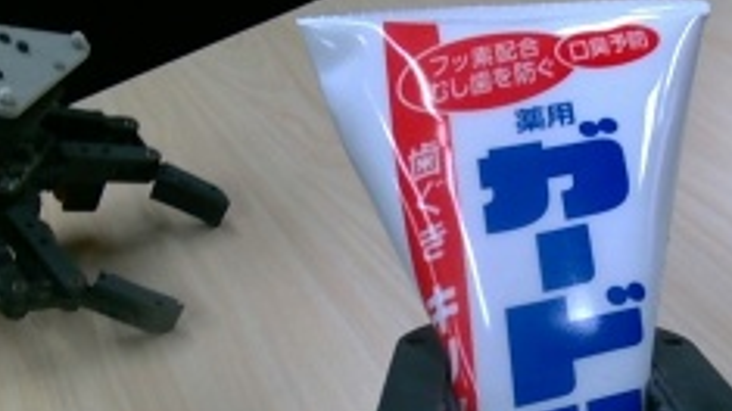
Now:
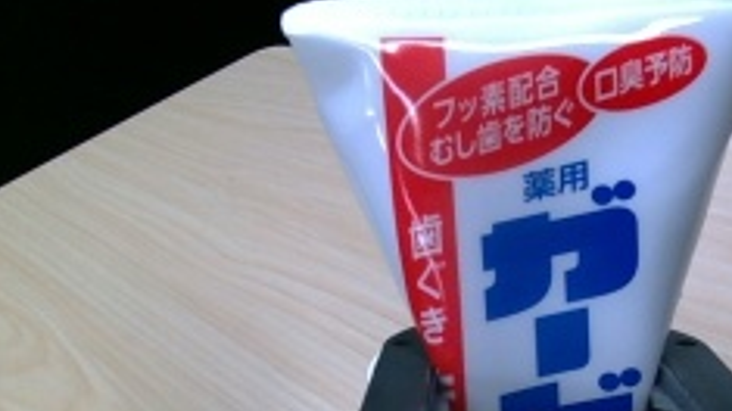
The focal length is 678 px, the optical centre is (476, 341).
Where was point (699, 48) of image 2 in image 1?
moved
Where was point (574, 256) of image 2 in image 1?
moved
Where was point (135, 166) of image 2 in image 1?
[436, 0]
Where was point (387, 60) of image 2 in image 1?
moved
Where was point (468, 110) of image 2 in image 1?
moved
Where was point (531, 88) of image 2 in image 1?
moved
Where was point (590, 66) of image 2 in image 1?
moved
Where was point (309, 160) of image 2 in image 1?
hidden
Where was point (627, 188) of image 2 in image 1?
moved
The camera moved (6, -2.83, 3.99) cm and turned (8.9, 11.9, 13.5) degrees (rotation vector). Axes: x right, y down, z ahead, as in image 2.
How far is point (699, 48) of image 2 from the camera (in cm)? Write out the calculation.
In image 1: it moved, so can't triangulate
Depth ≈ 7.0 cm
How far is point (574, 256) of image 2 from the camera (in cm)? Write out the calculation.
In image 1: it moved, so can't triangulate
Depth ≈ 8.0 cm
